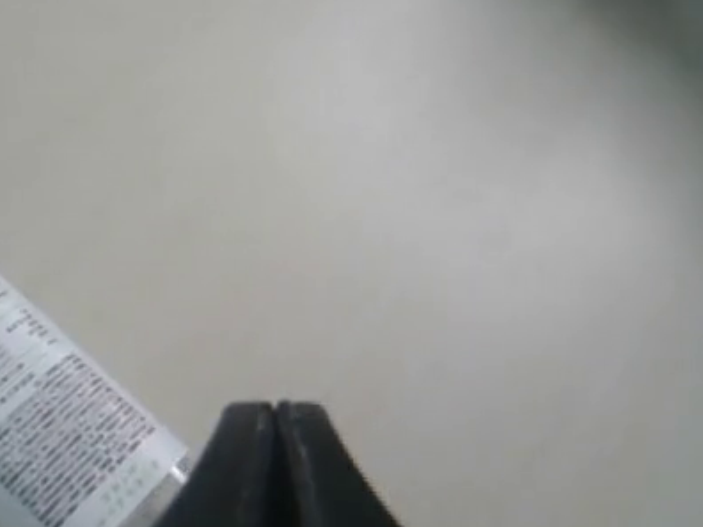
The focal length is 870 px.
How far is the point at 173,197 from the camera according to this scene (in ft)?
1.32

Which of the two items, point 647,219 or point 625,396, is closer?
point 625,396

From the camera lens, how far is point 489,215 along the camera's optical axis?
46.2cm

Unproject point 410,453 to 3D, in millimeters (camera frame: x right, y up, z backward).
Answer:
(25, -82, -388)

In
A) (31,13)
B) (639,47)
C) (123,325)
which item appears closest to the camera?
(123,325)

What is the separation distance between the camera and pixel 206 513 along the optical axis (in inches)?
3.37

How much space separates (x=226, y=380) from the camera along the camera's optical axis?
14.69 inches

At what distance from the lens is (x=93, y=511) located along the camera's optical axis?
27.1cm

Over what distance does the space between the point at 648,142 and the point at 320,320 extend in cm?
24.2

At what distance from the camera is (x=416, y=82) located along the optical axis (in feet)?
1.60

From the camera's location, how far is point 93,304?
36.8 cm

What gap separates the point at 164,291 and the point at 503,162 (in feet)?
0.67

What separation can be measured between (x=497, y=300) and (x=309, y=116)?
0.438 ft

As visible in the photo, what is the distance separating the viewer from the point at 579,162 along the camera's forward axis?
1.638ft

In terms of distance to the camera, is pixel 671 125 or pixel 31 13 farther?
pixel 671 125

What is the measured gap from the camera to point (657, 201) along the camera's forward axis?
1.658ft

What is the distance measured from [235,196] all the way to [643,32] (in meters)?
0.30

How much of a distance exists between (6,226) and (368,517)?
32.3 cm

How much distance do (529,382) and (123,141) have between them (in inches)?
8.83

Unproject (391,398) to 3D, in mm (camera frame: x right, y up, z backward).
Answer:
(18, -60, -396)

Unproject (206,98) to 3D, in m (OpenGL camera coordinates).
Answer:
(-0.073, 0.084, -0.435)

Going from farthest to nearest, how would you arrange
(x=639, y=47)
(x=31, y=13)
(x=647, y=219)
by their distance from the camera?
1. (x=639, y=47)
2. (x=647, y=219)
3. (x=31, y=13)

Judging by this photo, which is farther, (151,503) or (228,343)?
(228,343)
